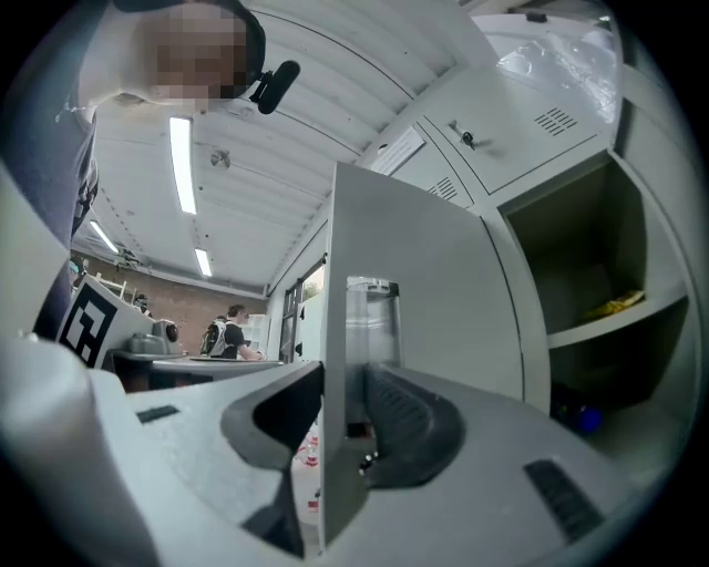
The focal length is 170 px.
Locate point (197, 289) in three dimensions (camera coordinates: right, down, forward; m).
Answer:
(-3.924, 0.174, 3.511)

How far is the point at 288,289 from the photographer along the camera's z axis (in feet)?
13.586

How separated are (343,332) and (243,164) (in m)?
2.146

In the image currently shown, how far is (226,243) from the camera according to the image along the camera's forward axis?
263.7cm

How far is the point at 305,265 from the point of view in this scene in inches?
118.06

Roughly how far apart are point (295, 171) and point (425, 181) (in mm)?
1734

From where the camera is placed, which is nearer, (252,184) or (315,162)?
(315,162)

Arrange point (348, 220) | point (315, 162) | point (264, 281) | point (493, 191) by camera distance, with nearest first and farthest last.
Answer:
point (348, 220) → point (493, 191) → point (315, 162) → point (264, 281)

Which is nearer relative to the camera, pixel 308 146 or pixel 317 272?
pixel 308 146

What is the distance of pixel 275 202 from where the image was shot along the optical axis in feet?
6.381

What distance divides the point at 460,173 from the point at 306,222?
233.3 cm

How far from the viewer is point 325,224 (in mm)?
2119

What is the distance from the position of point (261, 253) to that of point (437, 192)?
3319 mm

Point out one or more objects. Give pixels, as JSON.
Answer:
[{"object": "tall door", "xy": [421, 289]}, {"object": "person", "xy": [227, 331]}]

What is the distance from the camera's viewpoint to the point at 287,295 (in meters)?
4.156

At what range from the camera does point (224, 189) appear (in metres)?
1.647

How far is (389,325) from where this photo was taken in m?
0.114

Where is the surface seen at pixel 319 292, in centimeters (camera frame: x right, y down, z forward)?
(-45.9, 16.2, 267.1)
